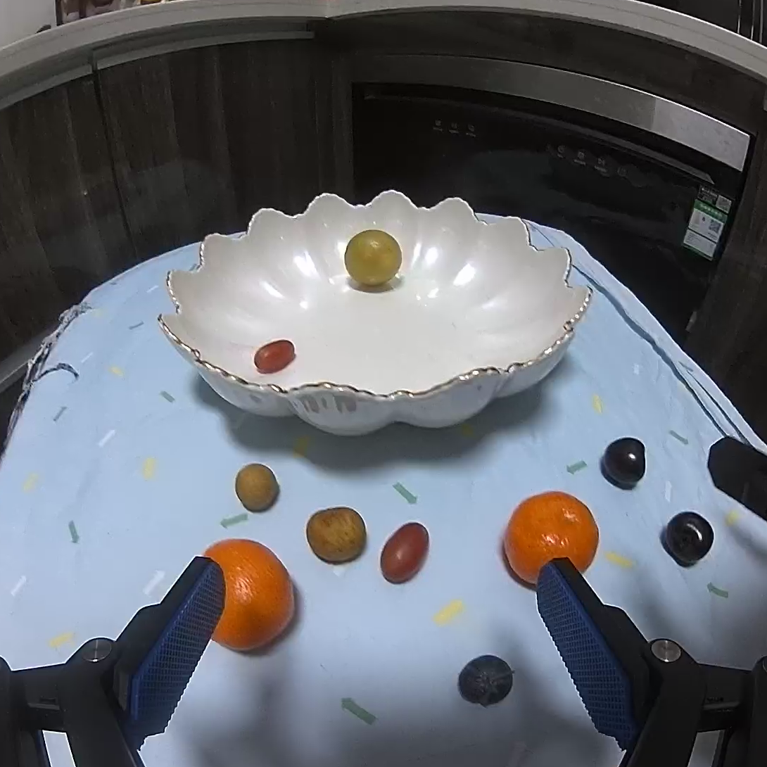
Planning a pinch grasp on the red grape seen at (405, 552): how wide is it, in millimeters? 20 millimeters
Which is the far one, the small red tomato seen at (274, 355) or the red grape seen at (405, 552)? The small red tomato
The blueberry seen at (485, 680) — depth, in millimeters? 150 millimeters
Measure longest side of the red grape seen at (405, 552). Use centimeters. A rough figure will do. 3 centimeters
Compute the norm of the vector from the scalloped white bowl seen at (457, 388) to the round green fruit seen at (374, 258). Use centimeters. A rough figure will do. 20 centimeters
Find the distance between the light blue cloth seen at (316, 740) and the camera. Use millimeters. 144 millimeters
